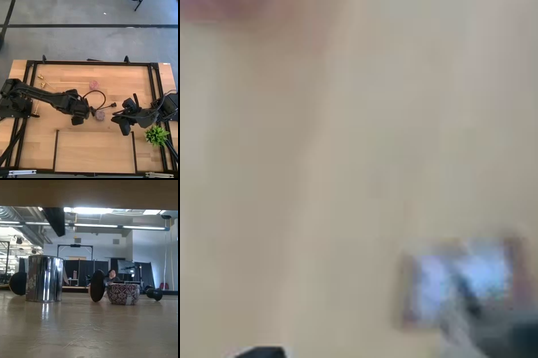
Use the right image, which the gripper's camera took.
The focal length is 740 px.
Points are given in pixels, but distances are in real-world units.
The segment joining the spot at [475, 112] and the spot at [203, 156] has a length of 11.4 cm.
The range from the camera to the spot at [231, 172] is 30.5 cm.
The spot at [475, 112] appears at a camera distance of 26.1 cm.
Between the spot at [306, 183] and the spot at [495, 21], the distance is 9.3 cm.
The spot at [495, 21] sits 26.1 cm from the camera.
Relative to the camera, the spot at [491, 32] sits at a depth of 26.1 cm.
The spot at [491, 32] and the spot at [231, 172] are 11.6 cm apart.
